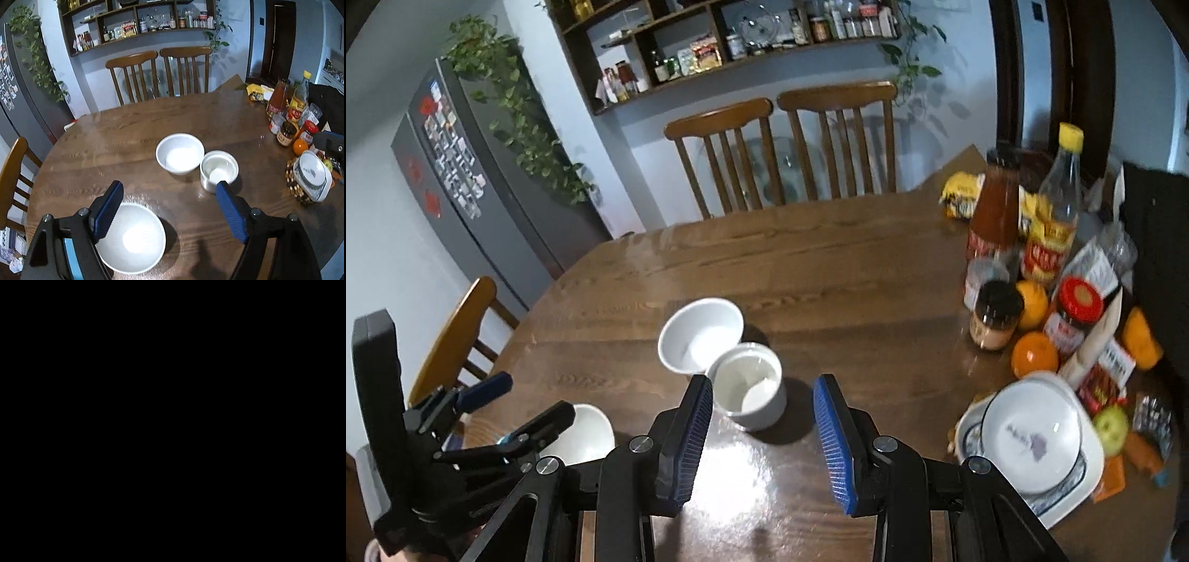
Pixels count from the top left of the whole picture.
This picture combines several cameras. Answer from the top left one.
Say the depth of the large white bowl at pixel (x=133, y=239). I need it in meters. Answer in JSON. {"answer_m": 0.236}
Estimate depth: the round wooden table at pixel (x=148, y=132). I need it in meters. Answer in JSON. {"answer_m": 0.468}
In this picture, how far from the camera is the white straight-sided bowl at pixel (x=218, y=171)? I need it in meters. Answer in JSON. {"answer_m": 0.328}
